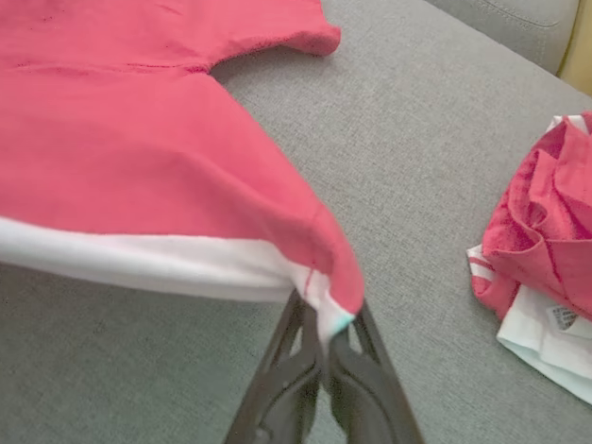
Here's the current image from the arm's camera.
What distance is the surface at (454, 357) from the camera at (cm)?
21.2 cm
At what distance from the camera does the surface at (412, 331) appear (cm)?
21.5 cm
Please report how much more distance separates the camera from the surface at (568, 161) than from the surface at (38, 384). In cm, please.
7.0 cm
Along the viewing direction, how far away is the surface at (32, 410) (cm)?
17.8 cm
Who is nearer to the camera, the surface at (140, 384) or the surface at (583, 42)?
the surface at (140, 384)
What's the 3D distance the surface at (568, 161) to the surface at (583, 42) (cm)?
42.5 cm
